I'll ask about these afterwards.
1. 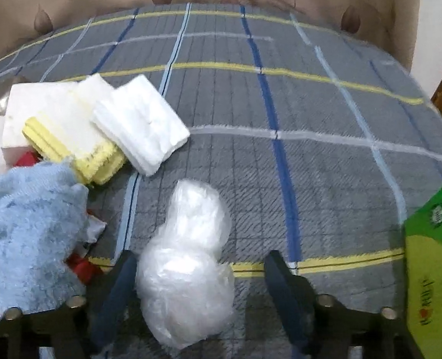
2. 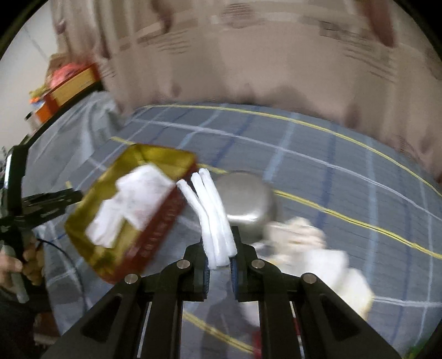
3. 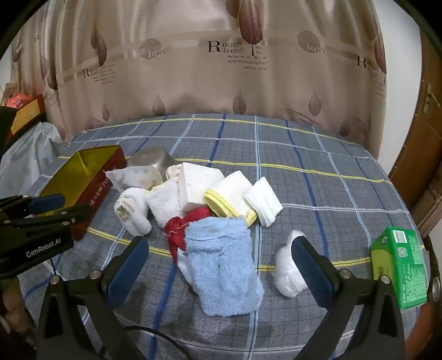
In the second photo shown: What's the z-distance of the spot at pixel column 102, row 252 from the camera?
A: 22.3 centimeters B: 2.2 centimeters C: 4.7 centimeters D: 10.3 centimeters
A
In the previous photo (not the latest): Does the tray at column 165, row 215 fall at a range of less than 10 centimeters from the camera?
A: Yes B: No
B
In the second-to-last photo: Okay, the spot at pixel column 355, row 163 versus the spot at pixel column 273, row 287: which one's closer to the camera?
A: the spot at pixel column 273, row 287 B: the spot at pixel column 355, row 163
A
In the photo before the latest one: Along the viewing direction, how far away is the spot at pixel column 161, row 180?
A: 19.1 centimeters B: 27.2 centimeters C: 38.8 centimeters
B
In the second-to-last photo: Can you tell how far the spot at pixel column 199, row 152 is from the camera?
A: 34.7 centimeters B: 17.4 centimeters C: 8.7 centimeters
A
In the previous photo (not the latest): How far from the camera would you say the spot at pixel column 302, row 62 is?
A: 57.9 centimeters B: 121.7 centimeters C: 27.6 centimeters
C
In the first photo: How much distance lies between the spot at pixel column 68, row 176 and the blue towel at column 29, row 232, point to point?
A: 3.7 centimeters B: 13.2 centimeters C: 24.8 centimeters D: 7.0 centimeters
A
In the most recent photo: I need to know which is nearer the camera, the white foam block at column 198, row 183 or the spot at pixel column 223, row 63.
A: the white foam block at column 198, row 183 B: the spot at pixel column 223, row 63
A
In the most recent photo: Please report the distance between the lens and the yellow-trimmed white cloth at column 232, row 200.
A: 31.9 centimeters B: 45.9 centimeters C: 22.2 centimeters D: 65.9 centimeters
C
